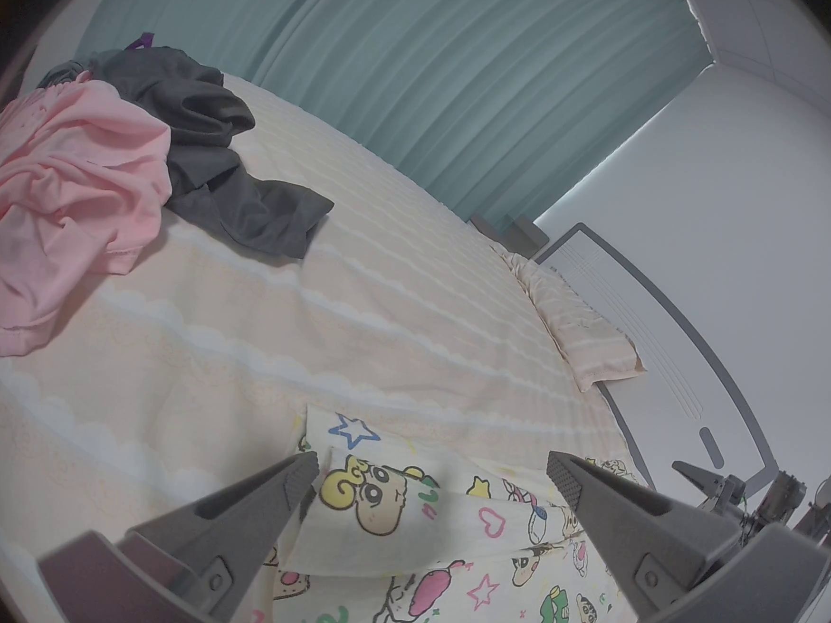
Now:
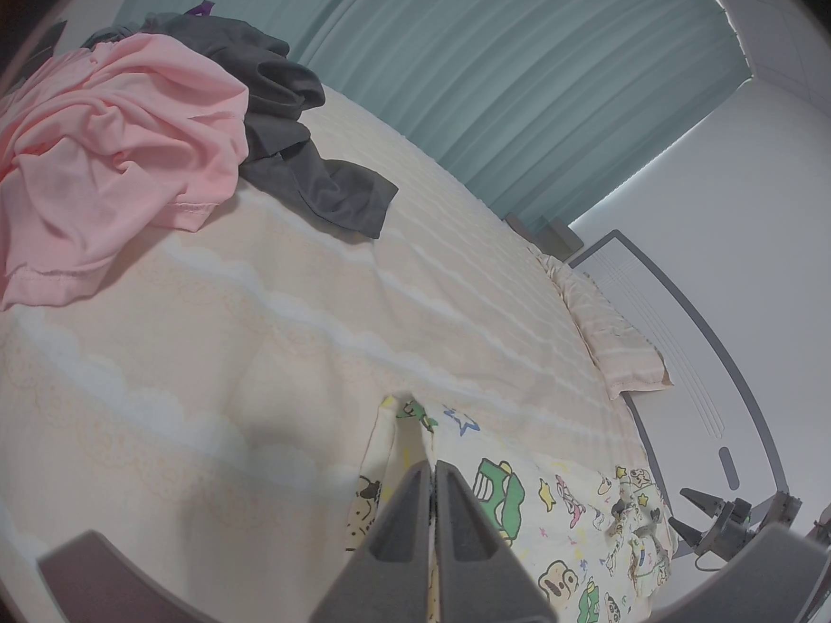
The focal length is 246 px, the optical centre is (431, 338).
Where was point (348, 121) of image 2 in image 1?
[297, 135]
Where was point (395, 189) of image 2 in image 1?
[329, 204]
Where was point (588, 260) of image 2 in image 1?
[554, 254]
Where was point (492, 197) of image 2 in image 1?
[455, 199]
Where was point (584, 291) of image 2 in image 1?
[550, 286]
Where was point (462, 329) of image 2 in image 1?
[396, 340]
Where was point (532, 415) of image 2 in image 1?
[477, 421]
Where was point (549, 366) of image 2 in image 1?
[504, 367]
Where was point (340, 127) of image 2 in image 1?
[286, 143]
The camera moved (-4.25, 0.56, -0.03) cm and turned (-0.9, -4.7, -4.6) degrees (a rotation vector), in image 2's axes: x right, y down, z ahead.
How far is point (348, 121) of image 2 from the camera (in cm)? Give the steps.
Match in image 1: (297, 135)
Lens distortion: too large to triangulate
Estimated depth ≈ 43.7 cm
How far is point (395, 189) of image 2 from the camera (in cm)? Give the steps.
Match in image 1: (329, 204)
Lens distortion: too large to triangulate
Estimated depth ≈ 25.8 cm
